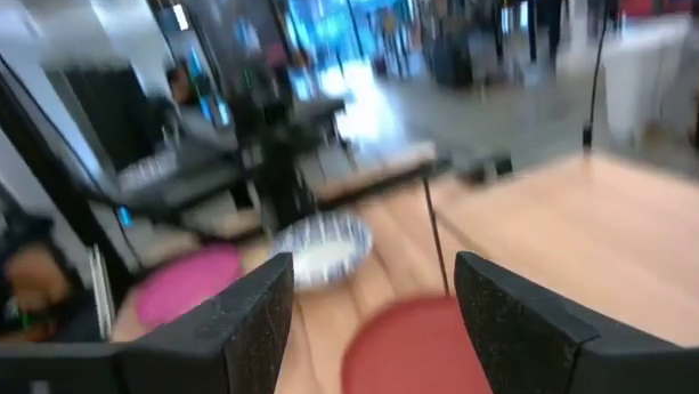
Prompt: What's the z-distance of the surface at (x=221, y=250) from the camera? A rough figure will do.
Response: 29 in

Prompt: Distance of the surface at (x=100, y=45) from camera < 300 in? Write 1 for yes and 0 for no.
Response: 1

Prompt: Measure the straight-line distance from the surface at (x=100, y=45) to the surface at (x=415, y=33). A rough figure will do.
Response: 128 in

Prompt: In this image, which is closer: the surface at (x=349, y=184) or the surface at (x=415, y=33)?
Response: the surface at (x=349, y=184)

